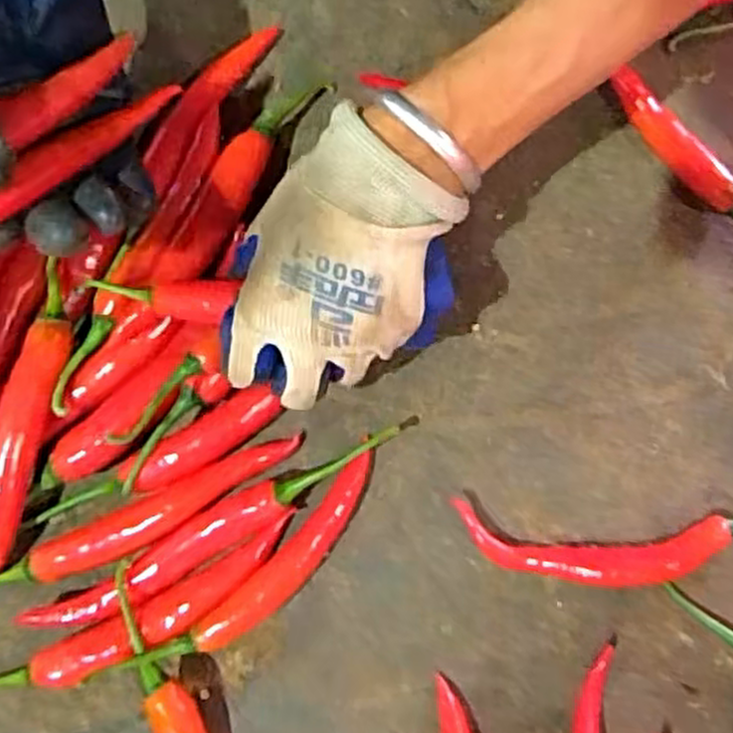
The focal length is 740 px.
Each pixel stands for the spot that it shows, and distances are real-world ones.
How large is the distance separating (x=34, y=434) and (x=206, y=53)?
0.732 feet

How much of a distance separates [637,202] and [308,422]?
8.30 inches

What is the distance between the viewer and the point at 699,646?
0.340 metres

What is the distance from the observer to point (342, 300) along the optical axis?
0.998 ft

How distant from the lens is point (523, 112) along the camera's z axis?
293 millimetres

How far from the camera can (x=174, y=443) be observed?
38.3 centimetres

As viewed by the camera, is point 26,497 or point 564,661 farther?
point 26,497

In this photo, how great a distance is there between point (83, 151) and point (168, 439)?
13.6 centimetres

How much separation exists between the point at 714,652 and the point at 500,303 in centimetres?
19.9

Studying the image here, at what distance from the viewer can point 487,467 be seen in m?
0.373

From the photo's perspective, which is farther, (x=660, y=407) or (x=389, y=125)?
(x=660, y=407)

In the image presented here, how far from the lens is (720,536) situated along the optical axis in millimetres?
334

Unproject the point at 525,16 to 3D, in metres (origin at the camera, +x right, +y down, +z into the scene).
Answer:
(0.066, -0.142, 0.285)

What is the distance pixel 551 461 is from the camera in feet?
1.212

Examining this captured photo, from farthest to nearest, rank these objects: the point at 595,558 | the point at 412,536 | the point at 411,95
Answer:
the point at 412,536
the point at 595,558
the point at 411,95

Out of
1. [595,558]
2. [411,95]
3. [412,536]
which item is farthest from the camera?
[412,536]

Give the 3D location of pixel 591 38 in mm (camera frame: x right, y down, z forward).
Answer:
(91, -132, 278)

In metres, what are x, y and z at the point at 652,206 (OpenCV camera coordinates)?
(0.158, -0.088, 0.380)

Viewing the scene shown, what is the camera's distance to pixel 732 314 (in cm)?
36.3

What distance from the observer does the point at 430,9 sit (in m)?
0.422

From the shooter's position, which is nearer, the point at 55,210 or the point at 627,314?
the point at 55,210

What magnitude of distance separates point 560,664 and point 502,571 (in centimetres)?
5.2

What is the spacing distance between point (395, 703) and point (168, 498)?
0.146 meters
